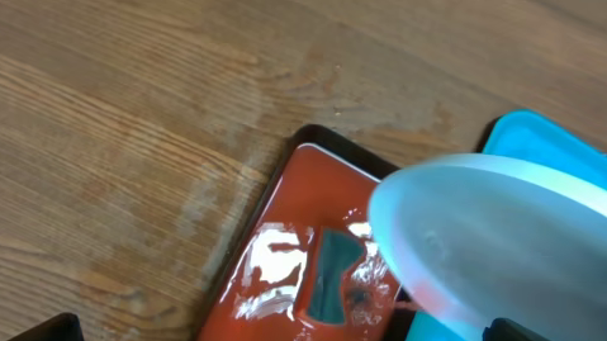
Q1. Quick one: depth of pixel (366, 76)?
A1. 49.7 centimetres.

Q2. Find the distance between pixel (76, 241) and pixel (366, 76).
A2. 36.3 centimetres.

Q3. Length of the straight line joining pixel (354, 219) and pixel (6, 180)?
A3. 35.4 centimetres.

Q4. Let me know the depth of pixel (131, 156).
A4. 41.9 centimetres.

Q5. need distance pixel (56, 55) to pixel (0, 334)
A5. 28.4 centimetres.

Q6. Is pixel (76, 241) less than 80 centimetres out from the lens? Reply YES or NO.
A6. YES.

